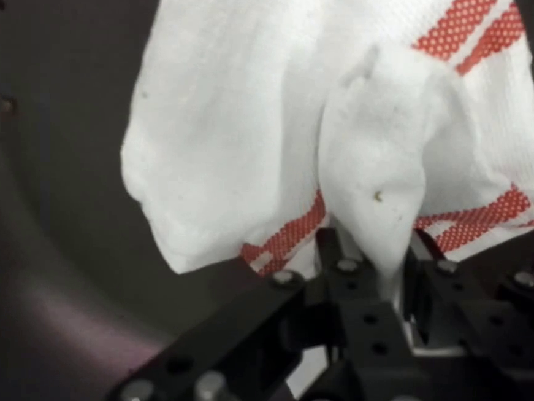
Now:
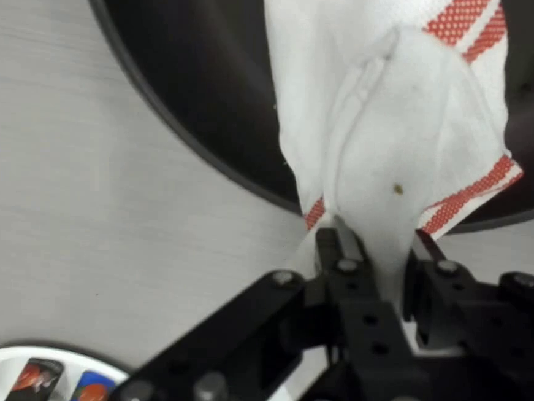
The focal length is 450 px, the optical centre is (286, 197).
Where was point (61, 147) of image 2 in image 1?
out of view
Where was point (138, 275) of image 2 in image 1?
out of view
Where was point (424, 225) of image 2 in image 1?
moved
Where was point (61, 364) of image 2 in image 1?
out of view
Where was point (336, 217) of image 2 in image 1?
moved
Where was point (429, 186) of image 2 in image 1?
moved
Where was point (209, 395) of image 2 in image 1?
on the gripper
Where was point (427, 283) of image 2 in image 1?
on the gripper
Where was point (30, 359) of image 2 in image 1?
out of view
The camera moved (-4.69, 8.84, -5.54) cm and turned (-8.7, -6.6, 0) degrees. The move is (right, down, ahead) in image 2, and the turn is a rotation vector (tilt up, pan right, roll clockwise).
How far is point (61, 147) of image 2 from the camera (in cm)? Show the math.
In image 1: out of view, so can't triangulate
Depth by eye ≈ 32.4 cm
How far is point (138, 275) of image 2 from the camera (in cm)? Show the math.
In image 1: out of view, so can't triangulate
Depth by eye ≈ 39.9 cm
